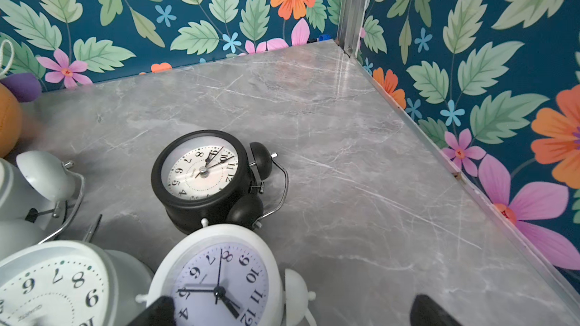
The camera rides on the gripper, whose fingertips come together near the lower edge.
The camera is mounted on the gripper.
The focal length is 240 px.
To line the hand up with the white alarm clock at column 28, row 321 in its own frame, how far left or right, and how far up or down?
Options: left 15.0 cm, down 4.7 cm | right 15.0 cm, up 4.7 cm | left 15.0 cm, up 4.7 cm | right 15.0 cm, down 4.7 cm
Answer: left 15.0 cm, down 4.7 cm
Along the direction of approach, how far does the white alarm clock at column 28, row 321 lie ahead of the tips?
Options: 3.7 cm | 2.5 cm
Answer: 2.5 cm
